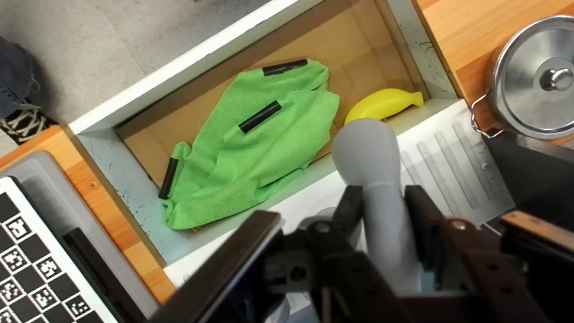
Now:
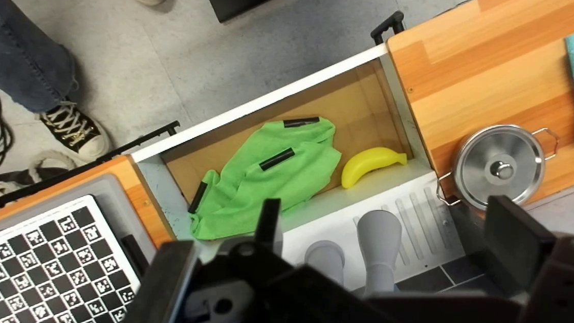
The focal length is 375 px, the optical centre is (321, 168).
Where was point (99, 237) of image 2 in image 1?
[29, 232]
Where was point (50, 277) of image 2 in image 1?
out of view
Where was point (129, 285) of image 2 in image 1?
[78, 293]
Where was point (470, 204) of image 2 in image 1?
[518, 132]
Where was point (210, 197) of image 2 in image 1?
[184, 177]
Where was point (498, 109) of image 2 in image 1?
[539, 3]
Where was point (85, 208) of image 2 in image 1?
[4, 195]
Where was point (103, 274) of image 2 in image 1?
[42, 282]
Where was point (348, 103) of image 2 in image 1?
[341, 37]
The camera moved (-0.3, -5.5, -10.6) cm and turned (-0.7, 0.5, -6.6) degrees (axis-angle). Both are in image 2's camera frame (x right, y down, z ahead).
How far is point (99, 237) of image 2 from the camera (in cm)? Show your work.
In image 1: (29, 232)
Lens distortion: small
Without the rotation = (29, 232) rotated by (0.7, -0.5, 6.6) degrees = (19, 193)
Disparity in x = 19 − 99 = -80 px
Pixels from centre = 19 − 321 = -302 px
Depth = (focal length × move right − pixels from centre × move ahead) ÷ disparity = (375 × (-0.3) − (-302) × (-10.6)) ÷ (-80) = (-112.5 − 3201.2) ÷ (-80) = -3313.7 ÷ (-80) = 41.4 cm
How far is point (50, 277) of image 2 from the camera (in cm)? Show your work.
In image 1: out of view, so can't triangulate
Depth ≈ 42.4 cm
